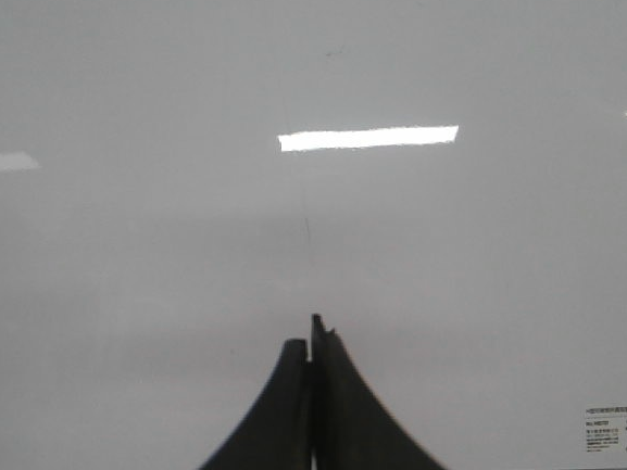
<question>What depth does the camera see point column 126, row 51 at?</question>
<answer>Depth: 302 mm.</answer>
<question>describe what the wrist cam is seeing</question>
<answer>A plain, glossy whitish surface with a bright light reflection near the top, a small printed label at the lower right, and a dark pointed gripper at the bottom centre.</answer>
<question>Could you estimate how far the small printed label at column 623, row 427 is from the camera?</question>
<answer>It's about 296 mm away.</answer>
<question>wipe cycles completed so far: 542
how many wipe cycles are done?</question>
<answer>542 wipe cycles</answer>
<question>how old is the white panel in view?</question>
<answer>Can't tell its age from the photo.</answer>
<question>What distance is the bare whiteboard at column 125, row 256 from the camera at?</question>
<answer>About 304 mm.</answer>
